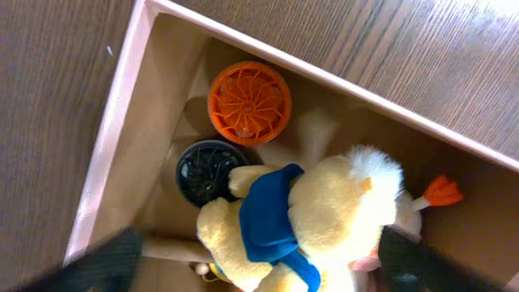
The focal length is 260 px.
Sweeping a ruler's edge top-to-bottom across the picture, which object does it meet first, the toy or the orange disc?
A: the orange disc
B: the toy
A
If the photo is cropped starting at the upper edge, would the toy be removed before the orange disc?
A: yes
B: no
B
